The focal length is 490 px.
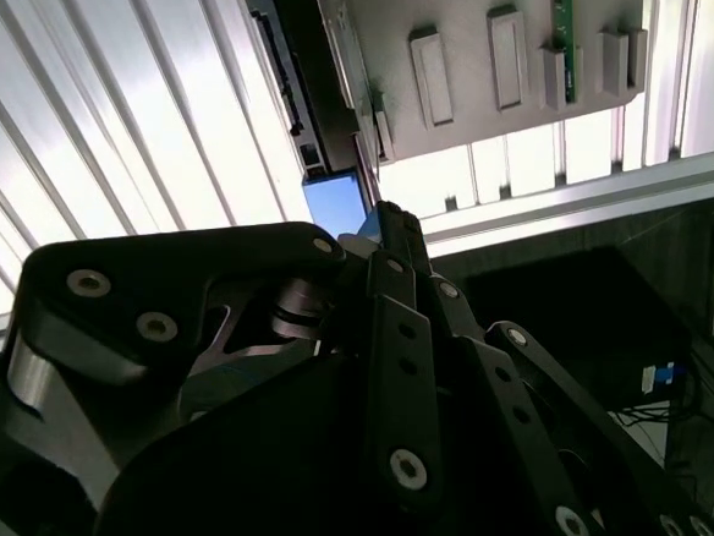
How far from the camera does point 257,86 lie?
0.311 meters

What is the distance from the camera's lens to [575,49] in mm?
268

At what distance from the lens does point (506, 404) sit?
0.084m

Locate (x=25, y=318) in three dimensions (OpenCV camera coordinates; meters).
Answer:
(-0.049, 0.007, 0.070)

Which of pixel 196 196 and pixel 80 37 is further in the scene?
pixel 196 196

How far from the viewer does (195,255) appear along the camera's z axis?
9.1cm

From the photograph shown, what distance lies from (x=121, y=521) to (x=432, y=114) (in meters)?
0.291

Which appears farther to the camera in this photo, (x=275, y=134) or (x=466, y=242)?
(x=466, y=242)

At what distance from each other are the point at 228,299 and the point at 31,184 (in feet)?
1.092

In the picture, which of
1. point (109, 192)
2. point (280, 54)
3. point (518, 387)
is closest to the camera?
point (518, 387)

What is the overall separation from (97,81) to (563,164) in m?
0.318

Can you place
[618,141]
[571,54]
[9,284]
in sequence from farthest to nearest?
1. [9,284]
2. [618,141]
3. [571,54]

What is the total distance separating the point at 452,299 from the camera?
4.73 inches

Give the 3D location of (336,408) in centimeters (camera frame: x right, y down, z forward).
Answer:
(-0.3, 2.3, 8.0)

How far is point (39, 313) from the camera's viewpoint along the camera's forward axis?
0.226ft

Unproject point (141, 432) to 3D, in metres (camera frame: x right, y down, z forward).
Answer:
(-0.032, 0.024, 0.071)

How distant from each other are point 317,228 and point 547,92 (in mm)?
242

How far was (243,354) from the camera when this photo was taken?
0.104m

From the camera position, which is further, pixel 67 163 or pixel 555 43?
pixel 67 163

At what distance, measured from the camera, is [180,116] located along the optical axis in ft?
1.053

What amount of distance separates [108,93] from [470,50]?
0.232 m

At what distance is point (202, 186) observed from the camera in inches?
13.74

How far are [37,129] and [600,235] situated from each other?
1.280 m
